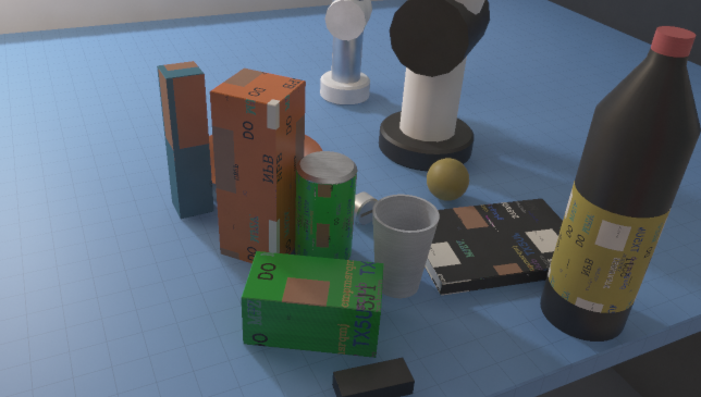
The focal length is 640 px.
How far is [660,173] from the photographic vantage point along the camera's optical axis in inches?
21.72

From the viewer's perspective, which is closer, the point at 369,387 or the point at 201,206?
the point at 369,387

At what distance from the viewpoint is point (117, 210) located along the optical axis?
80.6cm

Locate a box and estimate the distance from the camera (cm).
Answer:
(312, 304), 59.5 cm

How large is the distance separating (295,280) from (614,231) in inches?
11.80

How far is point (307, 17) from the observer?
1484mm

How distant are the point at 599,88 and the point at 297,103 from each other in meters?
0.779

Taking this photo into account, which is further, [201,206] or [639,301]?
[201,206]

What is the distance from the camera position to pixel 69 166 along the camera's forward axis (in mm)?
885

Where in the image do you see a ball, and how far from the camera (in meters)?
[447, 180], 0.830 meters

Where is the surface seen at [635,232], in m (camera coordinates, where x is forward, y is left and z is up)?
(0.586, -0.258, -0.031)

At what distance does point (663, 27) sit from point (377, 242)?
328mm

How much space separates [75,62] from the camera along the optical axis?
1.191m

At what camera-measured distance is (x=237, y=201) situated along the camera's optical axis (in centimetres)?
69.3

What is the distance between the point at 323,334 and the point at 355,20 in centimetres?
57.9

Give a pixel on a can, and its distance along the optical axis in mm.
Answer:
[324, 205], 679 mm

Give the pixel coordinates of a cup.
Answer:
(403,245)

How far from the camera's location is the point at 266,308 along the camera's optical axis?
1.975ft

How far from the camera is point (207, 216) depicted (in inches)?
31.69

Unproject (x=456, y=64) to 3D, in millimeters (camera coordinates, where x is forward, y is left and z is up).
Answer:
(836, -138, 175)
